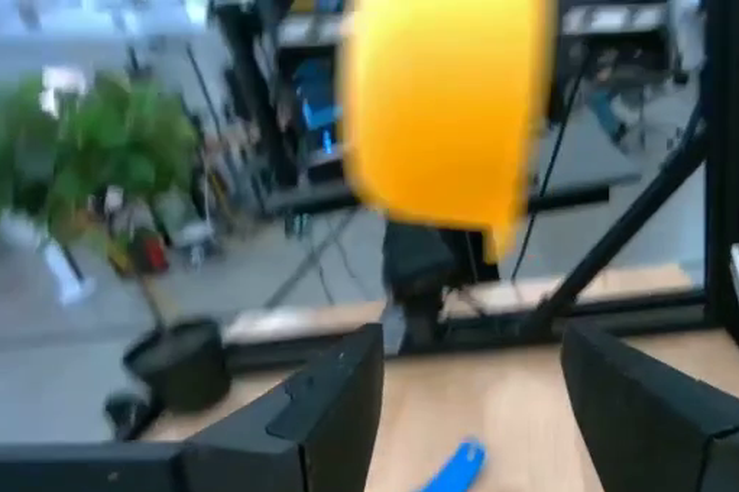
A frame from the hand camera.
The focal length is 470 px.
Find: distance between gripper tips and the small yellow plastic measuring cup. Estimated at 6.1cm.
